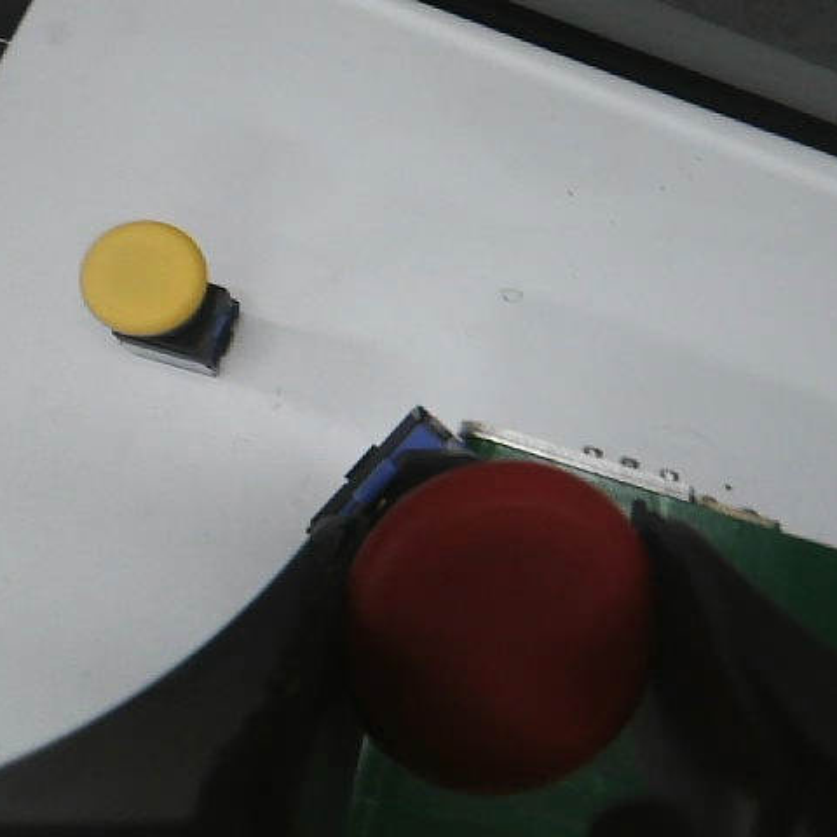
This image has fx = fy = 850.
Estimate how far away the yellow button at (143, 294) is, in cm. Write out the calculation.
Real size ≈ 3.7 cm
Edges: (143, 222), (143, 335)
Apparent size = 335 − 222 = 113 px
Depth = focal length × real size / apparent size = 850 × 3.7 / 113 = 27.8 cm
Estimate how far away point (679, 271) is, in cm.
38.0
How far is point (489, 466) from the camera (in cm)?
10.5
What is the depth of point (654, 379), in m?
0.368
